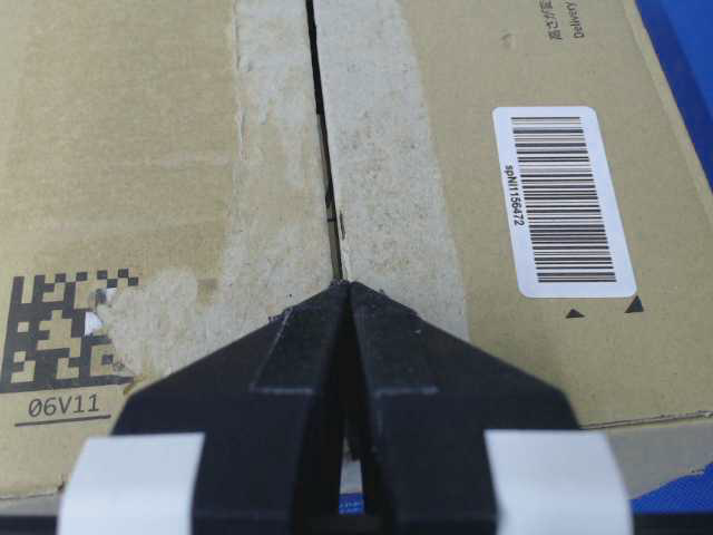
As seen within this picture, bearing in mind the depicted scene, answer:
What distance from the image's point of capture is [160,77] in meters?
0.20

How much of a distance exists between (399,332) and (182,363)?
0.06 meters

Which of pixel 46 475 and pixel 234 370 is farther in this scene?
pixel 46 475

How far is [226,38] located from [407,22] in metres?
0.05

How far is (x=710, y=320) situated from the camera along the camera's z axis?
16.8cm

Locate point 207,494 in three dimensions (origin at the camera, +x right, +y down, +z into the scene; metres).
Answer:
(-0.015, 0.023, 0.078)

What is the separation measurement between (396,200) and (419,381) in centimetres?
8.5

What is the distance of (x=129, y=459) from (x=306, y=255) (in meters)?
0.10

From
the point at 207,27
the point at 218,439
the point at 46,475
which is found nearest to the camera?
the point at 218,439

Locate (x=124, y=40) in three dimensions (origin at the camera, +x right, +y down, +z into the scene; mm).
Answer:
(-64, -67, 203)

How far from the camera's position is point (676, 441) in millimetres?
167

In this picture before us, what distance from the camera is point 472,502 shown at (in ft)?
0.25

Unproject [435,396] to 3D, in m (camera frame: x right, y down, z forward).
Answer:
(0.011, 0.016, 0.096)

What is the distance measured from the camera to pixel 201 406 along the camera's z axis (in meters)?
0.09

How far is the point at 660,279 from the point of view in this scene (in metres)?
0.17

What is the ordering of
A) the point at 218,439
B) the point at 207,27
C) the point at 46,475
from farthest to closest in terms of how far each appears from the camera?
the point at 207,27, the point at 46,475, the point at 218,439

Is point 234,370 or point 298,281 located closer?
point 234,370

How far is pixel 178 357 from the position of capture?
6.35 inches

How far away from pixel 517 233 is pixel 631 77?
63mm

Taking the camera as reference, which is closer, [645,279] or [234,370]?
[234,370]

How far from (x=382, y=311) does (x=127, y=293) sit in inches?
2.61

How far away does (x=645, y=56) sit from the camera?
0.671 feet

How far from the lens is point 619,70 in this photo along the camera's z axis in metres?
0.20
